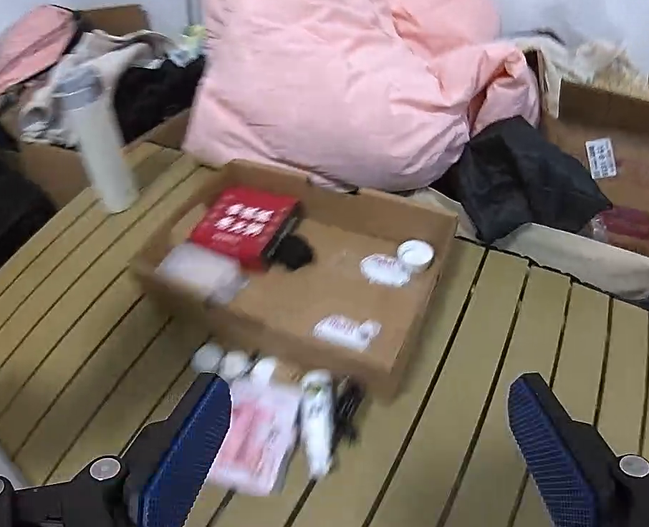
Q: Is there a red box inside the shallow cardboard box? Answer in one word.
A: Yes
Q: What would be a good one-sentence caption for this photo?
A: A robot gripper faces a shallow cardboard box and assorted small items on a slatted surface, with pink bedding behind.
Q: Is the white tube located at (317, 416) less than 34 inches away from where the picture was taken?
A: yes
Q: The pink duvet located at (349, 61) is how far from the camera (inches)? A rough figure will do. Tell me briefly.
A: 20 inches.
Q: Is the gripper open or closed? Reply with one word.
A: Open
